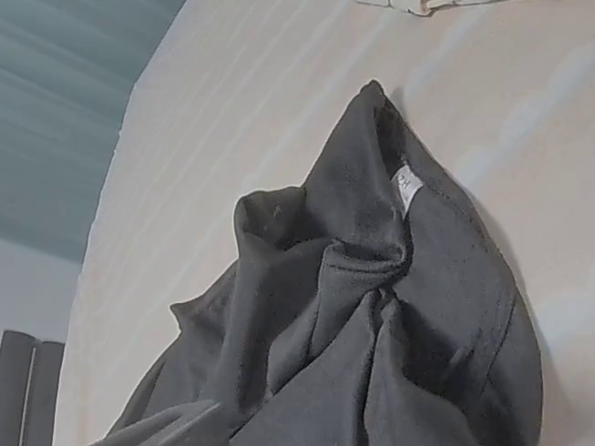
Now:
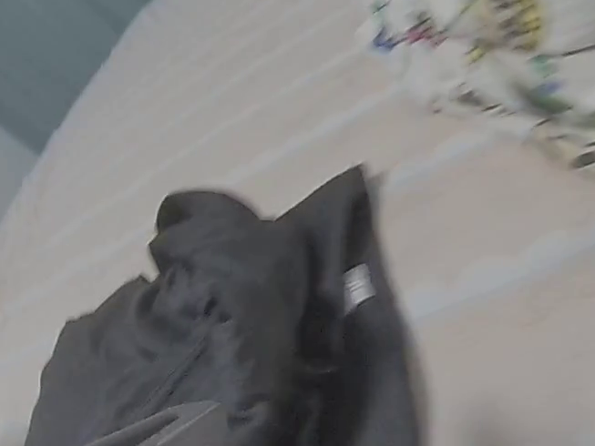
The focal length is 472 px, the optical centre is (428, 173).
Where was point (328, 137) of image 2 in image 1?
[339, 85]
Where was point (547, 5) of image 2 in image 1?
out of view
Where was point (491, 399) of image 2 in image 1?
[568, 213]
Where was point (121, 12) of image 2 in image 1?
[116, 96]
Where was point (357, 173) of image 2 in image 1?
[372, 90]
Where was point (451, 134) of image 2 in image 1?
[450, 22]
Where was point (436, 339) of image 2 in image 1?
[497, 188]
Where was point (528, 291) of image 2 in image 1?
[568, 107]
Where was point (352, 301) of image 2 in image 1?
[405, 199]
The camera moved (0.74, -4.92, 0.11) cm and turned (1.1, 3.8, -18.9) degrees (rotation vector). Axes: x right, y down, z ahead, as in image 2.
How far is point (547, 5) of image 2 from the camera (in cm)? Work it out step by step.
Match in image 1: out of view, so can't triangulate
Estimated depth ≈ 17.9 cm
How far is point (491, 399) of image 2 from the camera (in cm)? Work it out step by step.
Match in image 1: (568, 213)
Lens distortion: too large to triangulate
Estimated depth ≈ 15.3 cm
